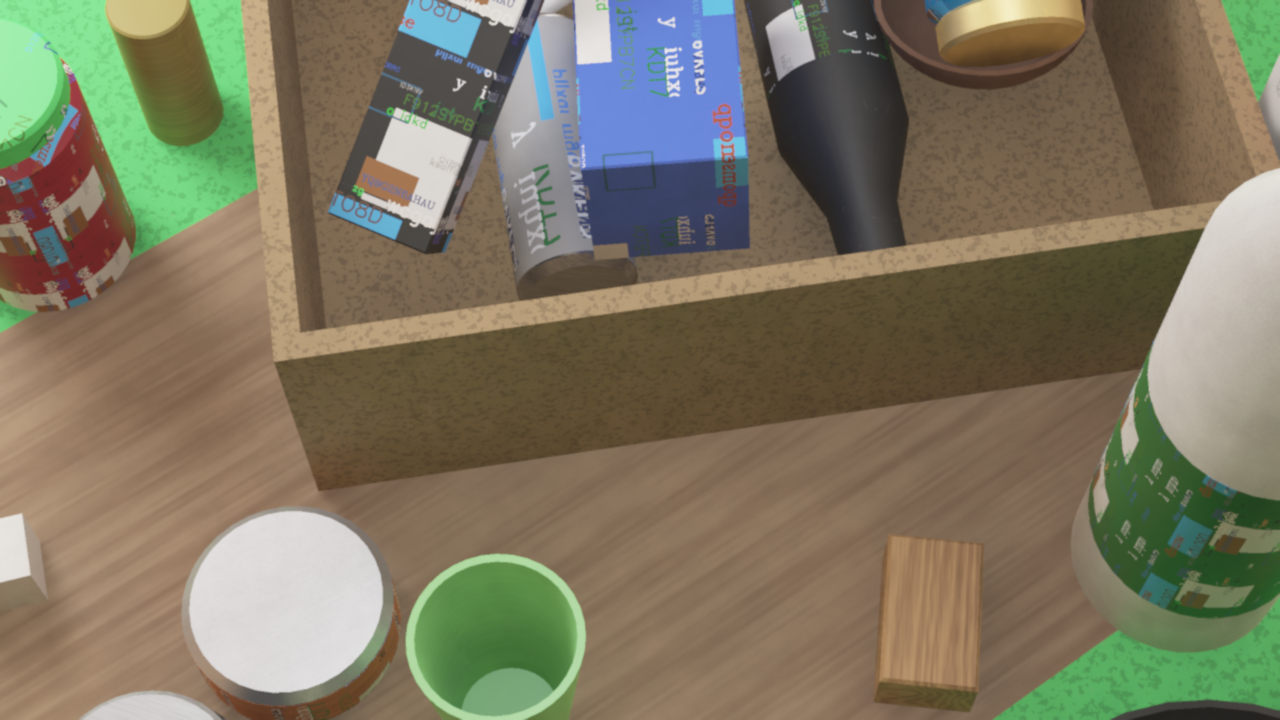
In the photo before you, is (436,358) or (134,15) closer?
(436,358)

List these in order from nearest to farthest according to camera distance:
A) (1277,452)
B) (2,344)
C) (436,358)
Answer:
(1277,452), (436,358), (2,344)

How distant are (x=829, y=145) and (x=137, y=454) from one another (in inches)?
12.92

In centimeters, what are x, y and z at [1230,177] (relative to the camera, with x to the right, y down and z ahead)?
(24.1, -7.4, 85.6)

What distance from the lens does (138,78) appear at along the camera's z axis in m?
0.93

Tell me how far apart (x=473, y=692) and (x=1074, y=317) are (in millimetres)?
291

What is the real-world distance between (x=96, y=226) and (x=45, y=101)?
8.0 centimetres

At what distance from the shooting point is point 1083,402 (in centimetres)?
91.6

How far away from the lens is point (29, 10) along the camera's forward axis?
1016 millimetres

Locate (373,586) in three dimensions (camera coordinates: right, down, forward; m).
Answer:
(-0.107, 0.091, 0.840)

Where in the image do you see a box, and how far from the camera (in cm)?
(661, 126), 82.6 cm

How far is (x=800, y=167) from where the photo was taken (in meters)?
0.93

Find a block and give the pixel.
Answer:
[929, 623]

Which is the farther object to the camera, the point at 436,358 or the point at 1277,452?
the point at 436,358

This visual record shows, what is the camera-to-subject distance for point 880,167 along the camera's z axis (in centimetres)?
91.3

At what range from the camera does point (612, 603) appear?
2.865 feet

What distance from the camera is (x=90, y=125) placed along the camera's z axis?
873 millimetres

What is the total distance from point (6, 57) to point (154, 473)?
186mm

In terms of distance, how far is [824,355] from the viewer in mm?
861
